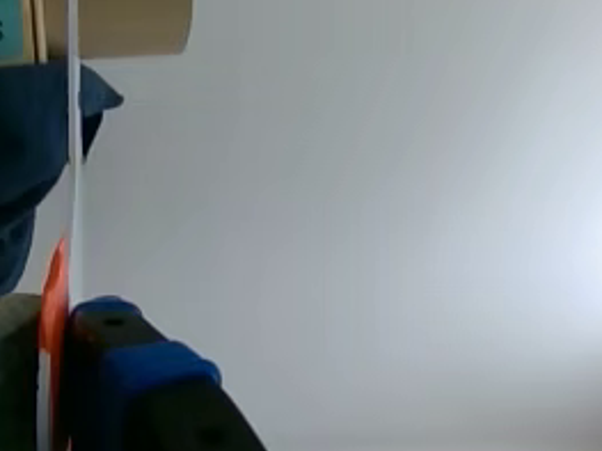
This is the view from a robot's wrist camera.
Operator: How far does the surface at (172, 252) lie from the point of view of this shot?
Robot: 1.66 m
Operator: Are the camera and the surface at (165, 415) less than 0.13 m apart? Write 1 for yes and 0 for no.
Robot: 1
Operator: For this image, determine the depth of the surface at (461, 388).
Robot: 2.29 m
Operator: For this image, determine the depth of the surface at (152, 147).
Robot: 1.39 m
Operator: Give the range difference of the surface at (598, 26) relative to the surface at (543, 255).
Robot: -0.50 m
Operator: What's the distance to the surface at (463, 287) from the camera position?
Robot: 1.86 m
